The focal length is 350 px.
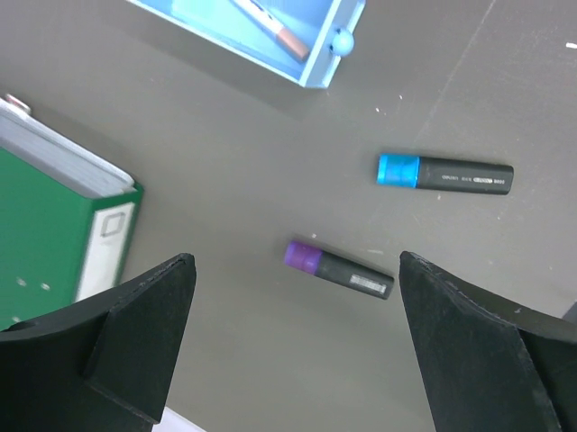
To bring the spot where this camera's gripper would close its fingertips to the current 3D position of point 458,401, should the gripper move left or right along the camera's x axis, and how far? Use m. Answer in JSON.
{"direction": "right", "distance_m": 0.044}

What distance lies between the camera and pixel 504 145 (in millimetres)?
282

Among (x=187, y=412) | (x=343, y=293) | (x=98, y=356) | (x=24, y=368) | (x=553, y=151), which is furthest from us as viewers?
(x=187, y=412)

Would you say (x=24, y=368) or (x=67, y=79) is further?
(x=67, y=79)

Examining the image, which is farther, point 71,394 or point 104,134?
point 104,134

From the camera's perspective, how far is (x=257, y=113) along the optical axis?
33.1cm

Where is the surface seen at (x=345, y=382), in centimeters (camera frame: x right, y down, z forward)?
(5.7, 17.9, 37.9)

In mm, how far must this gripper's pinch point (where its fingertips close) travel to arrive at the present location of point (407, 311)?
49

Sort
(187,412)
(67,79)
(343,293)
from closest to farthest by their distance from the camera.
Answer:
(343,293) < (67,79) < (187,412)

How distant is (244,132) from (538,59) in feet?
0.808

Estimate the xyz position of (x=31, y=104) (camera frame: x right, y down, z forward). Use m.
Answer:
(-0.301, -0.128, 0.400)

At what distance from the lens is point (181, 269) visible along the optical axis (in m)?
0.134

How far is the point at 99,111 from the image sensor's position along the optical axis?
14.83 inches

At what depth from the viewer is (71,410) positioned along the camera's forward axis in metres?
0.072

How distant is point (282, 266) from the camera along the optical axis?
36.4 centimetres

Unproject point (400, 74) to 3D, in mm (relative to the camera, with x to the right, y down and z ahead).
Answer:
(89, -118, 290)

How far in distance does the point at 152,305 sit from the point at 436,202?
0.265 meters

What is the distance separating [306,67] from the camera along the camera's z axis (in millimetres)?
236

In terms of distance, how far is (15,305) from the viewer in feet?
1.257

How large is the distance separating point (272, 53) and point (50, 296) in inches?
12.99

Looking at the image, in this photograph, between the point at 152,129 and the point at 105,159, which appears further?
the point at 105,159

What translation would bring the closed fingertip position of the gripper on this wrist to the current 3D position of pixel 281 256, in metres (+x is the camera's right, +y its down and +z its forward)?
(-0.013, 0.021, 0.212)

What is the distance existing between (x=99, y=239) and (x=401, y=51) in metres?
0.330

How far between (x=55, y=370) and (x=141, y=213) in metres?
0.356

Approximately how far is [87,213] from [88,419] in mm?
287

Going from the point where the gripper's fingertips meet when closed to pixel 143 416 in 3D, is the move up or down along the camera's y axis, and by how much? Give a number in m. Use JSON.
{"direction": "down", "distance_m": 0.039}

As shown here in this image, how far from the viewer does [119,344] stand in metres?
0.088
